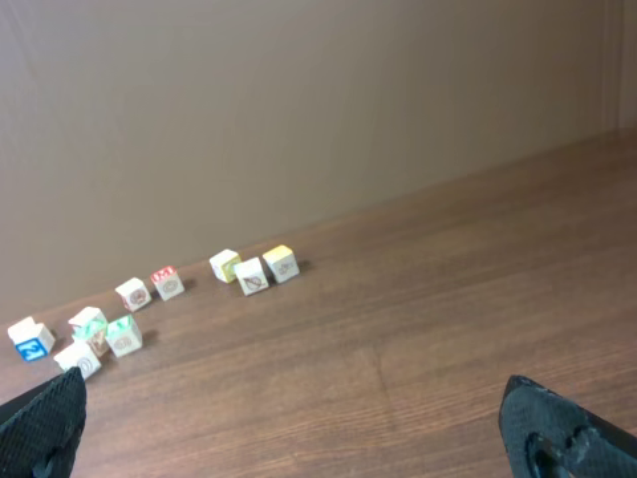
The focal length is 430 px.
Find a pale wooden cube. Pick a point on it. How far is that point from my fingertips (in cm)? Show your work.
Where the fingertips would meet: pixel (292, 395), depth ≈ 9.5 cm
Pale wooden cube: pixel (125, 333), depth ≈ 47.1 cm
Forward = object depth - fingertip depth = 47.1 - 9.5 = 37.6 cm
Right of the fingertips ≈ -18.4 cm
Down from the fingertips ≈ 7.1 cm
Total distance = √(forward² + right² + down²) = √(37.6² + (-18.4)² + 7.1²) = 42.5 cm
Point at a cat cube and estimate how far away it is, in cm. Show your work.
Pixel: (280, 260)
Opposite edges: (275, 249), (290, 278)
Apparent size = √((290 - 275)² + (278 - 249)²) = 33 px
Real size ≈ 4.0 cm
Depth = focal length · real size / apparent size = 430 · 4.0 / 33 = 52.1 cm
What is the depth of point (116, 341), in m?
0.47
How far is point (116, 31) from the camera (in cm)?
52.0
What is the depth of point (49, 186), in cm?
58.4
